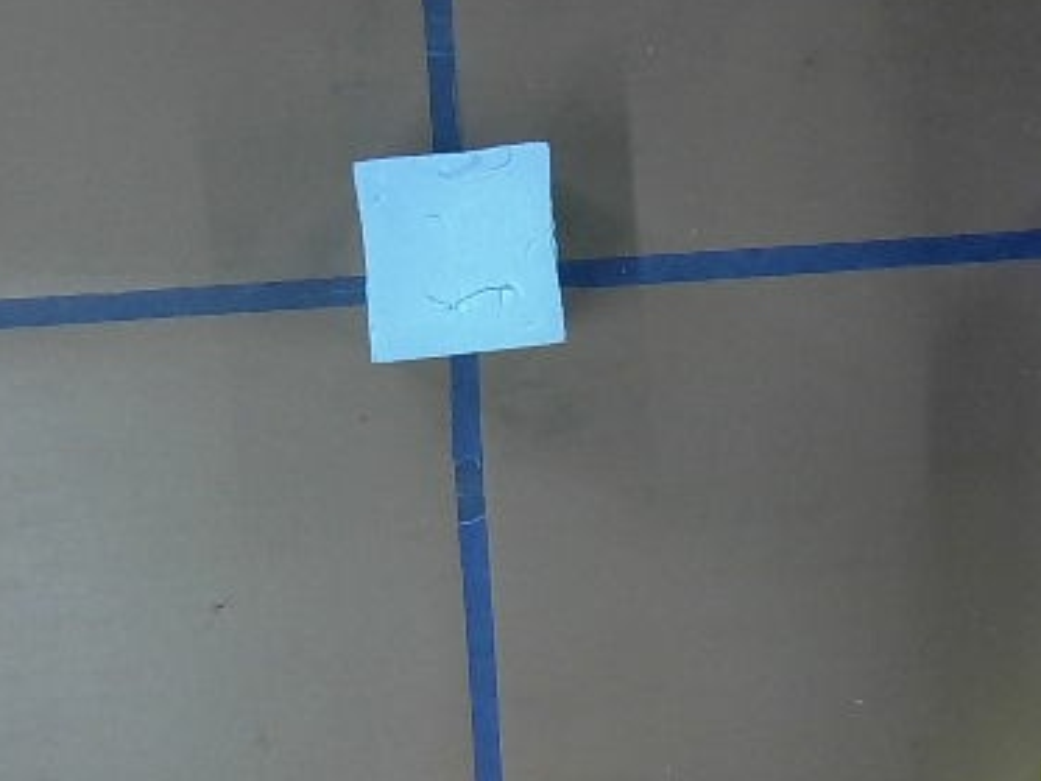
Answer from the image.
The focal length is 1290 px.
The breadth of the pale blue block at (456, 224) is about 0.06 m.
The pale blue block at (456, 224) appears at a camera distance of 0.39 m.
